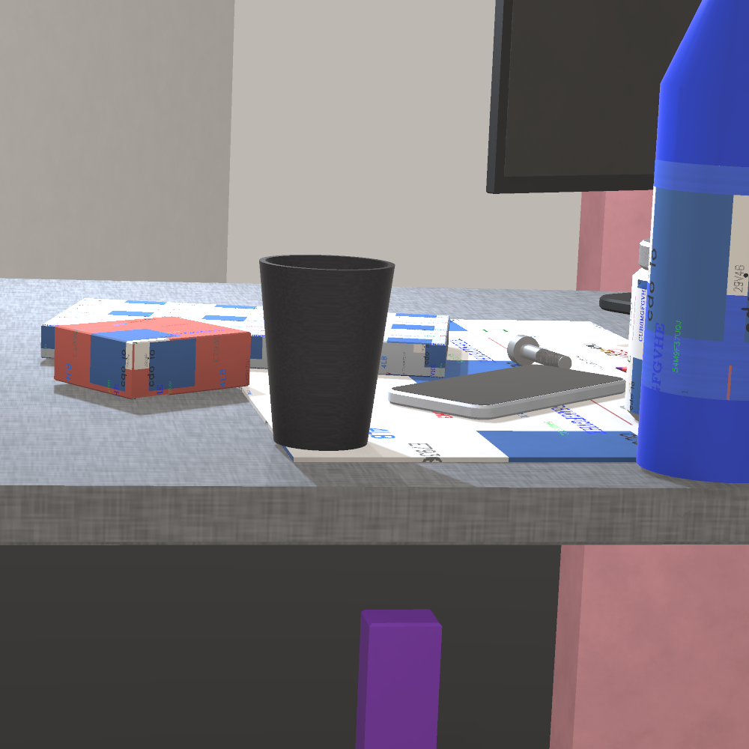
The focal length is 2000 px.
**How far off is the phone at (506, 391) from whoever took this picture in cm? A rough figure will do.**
The camera is 113 cm from the phone at (506, 391).

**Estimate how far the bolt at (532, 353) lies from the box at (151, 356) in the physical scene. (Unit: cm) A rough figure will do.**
Roughly 27 cm in a straight line.

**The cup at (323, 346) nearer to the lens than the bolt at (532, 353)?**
yep

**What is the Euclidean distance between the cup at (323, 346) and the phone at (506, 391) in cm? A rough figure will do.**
About 19 cm, straight-line.

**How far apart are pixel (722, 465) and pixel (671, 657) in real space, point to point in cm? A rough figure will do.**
Just about 164 cm.

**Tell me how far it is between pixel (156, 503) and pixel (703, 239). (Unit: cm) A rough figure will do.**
Looks like 28 cm.

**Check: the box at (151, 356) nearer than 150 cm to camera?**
yep

